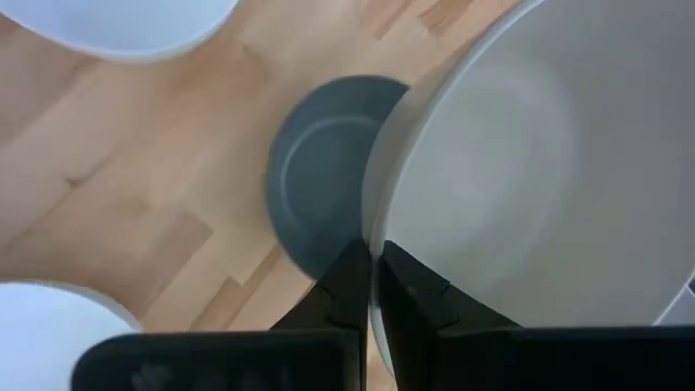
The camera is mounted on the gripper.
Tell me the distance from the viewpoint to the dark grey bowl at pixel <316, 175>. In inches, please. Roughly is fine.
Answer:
Roughly 11 in
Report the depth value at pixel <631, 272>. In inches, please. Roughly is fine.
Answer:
Roughly 6 in
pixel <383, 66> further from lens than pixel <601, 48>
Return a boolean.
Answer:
True
